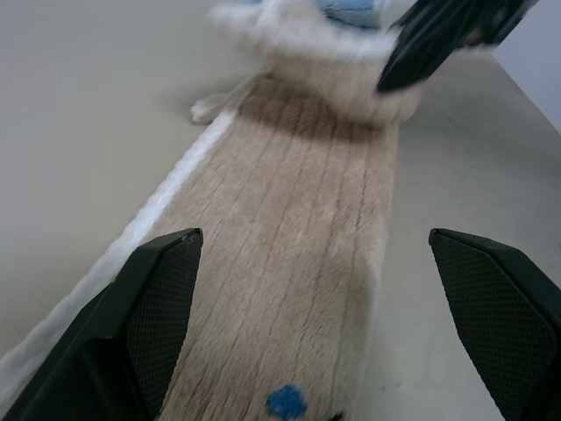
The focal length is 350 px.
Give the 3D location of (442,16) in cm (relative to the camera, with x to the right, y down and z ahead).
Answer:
(8.1, -9.9, 17.2)

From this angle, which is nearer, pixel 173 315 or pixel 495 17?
pixel 173 315

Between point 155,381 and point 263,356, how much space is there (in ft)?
0.187

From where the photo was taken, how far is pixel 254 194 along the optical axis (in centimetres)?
17.5

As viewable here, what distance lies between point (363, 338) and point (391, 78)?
5.22 inches

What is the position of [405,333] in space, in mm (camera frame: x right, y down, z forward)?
(49, 48, 136)

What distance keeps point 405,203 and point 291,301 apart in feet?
0.318

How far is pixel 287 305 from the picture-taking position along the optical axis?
0.134 meters

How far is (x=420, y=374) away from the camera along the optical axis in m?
0.126

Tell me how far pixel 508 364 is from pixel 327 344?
0.068 m

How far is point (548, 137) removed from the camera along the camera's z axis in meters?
0.298

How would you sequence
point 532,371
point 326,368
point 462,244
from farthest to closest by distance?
point 326,368, point 462,244, point 532,371

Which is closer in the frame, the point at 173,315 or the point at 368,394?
the point at 173,315

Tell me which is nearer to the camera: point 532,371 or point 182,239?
point 532,371

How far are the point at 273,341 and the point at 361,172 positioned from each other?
0.395ft

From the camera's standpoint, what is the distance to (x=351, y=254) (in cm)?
15.9

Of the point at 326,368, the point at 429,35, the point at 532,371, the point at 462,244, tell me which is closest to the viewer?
the point at 532,371

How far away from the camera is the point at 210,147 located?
19.9 centimetres

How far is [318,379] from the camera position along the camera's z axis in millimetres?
117

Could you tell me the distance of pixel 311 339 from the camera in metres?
0.127

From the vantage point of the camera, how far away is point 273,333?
12.5 centimetres

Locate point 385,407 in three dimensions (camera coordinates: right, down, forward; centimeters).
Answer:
(3.5, 6.6, 11.6)

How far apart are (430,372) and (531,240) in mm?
118
